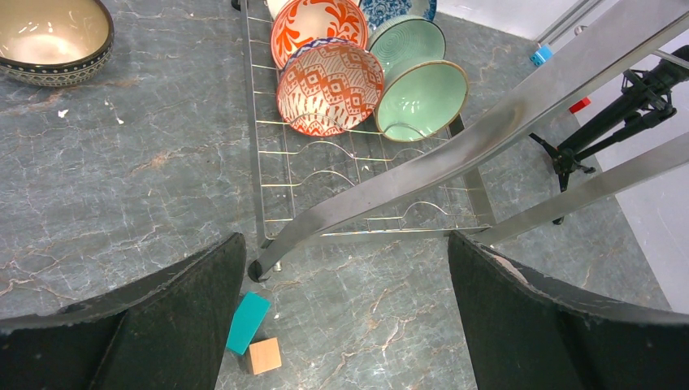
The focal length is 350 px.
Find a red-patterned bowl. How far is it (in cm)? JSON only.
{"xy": [331, 80], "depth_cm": 40.4}
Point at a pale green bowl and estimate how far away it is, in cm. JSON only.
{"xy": [426, 81], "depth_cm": 41.5}
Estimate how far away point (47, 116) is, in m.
0.332
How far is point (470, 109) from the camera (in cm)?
62.5
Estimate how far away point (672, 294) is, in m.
0.656
